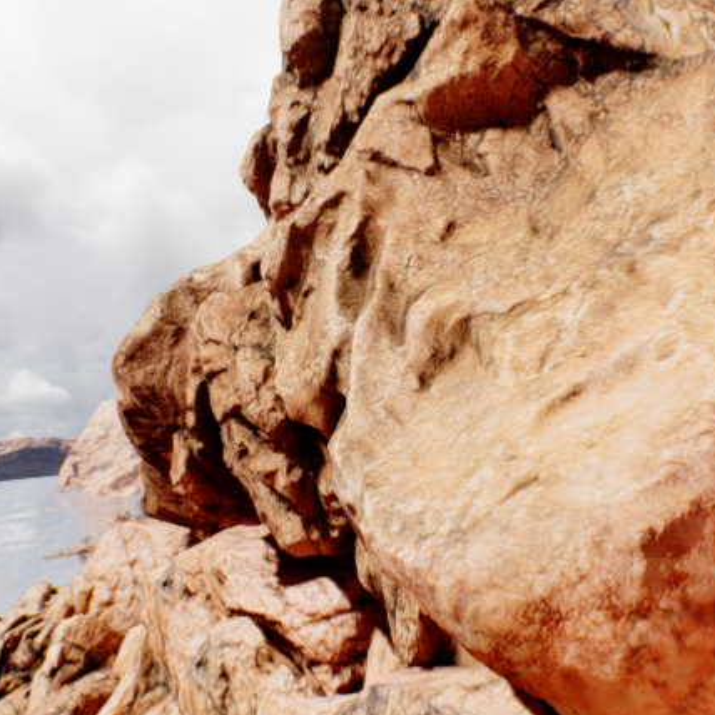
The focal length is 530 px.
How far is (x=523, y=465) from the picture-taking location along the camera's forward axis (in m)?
7.07

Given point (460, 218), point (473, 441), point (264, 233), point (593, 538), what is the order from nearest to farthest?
point (593, 538) < point (473, 441) < point (460, 218) < point (264, 233)

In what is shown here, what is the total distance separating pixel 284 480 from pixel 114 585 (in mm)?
33048

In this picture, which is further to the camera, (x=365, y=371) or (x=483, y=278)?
(x=483, y=278)

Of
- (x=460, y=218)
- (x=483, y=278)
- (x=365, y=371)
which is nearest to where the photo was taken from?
(x=365, y=371)

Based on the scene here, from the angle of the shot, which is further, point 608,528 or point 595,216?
point 595,216

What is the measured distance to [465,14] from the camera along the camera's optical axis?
1407cm

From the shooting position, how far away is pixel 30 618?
38882 mm

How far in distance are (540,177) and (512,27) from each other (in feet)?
15.3

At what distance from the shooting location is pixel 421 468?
7949 millimetres

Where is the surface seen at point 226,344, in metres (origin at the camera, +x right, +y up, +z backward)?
(-3.89, 0.38, -15.63)

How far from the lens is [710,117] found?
1150cm

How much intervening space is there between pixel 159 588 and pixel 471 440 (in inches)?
1202

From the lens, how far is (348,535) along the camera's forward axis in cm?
1451

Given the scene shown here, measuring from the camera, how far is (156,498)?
33055 millimetres

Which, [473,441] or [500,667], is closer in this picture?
[500,667]

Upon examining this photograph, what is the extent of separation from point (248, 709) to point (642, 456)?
65.0 ft

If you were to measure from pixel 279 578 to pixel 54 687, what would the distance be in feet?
75.1

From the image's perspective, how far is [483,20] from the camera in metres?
14.1

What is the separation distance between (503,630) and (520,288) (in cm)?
578

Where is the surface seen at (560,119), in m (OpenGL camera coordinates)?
(5.31, 6.27, -14.12)

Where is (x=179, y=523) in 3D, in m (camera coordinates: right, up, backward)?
(-11.67, -10.81, -34.73)

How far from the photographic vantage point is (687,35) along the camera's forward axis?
14385 mm
